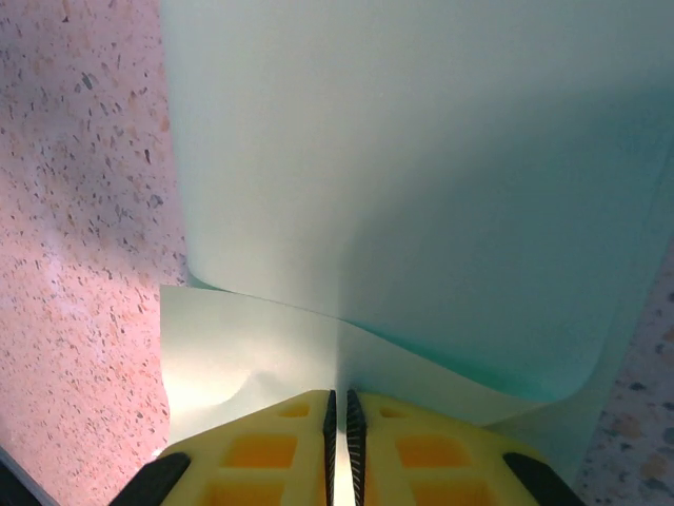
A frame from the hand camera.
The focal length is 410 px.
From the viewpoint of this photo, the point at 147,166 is 4 in away.
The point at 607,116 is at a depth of 2 in.
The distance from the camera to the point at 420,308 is 3 in.
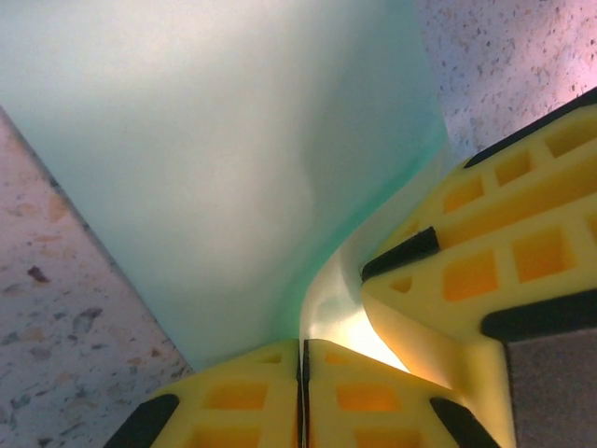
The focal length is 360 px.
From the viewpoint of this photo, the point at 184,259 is 3 in away.
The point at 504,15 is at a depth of 5 in.
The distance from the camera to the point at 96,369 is 3 in.
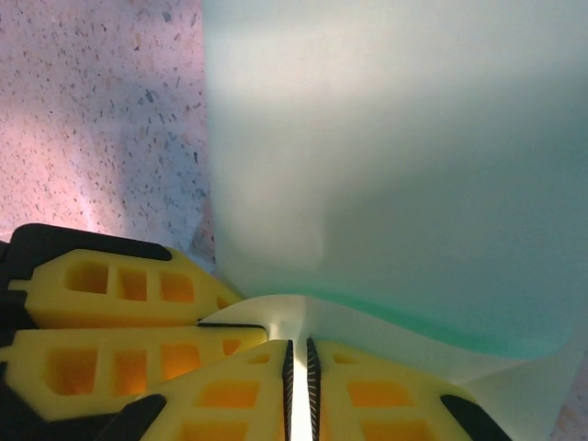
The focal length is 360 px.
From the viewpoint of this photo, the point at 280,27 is 3 in away.
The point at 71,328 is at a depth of 3 in.
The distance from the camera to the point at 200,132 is 4 in.
